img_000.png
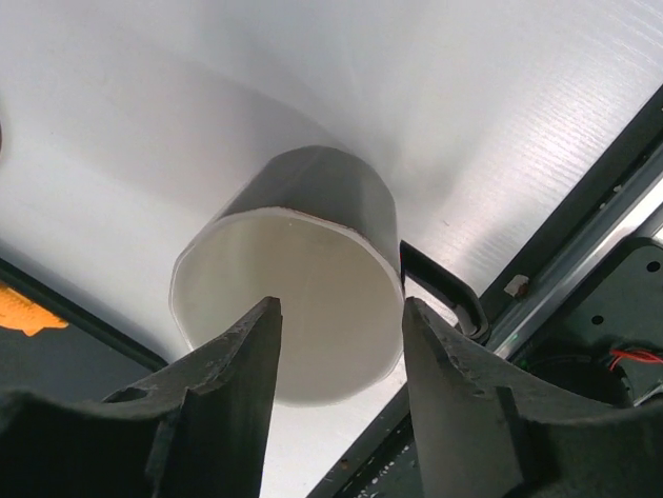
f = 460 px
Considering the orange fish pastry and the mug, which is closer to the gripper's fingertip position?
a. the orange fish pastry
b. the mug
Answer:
b. the mug
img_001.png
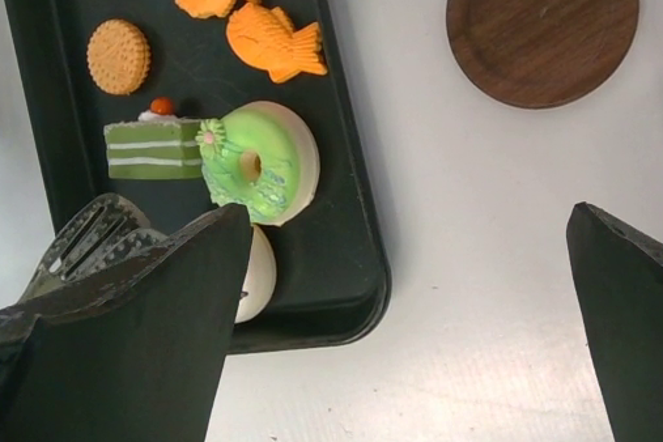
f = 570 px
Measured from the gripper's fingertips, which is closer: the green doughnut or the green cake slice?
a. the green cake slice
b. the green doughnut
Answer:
b. the green doughnut
